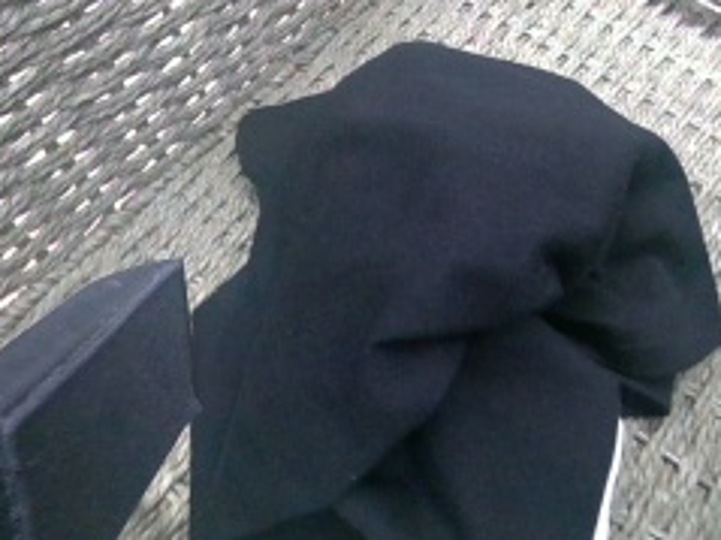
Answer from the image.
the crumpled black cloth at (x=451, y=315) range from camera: 137 mm
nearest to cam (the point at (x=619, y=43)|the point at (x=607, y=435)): The point at (x=607, y=435)
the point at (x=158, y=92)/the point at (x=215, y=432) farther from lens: The point at (x=158, y=92)
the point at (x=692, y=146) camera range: 248 mm
